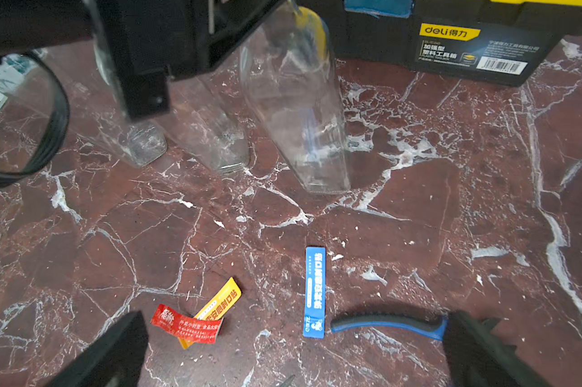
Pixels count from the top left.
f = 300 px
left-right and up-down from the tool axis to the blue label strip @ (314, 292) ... right: 2.1 cm / down: 17.3 cm
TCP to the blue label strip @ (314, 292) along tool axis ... 16.0 cm
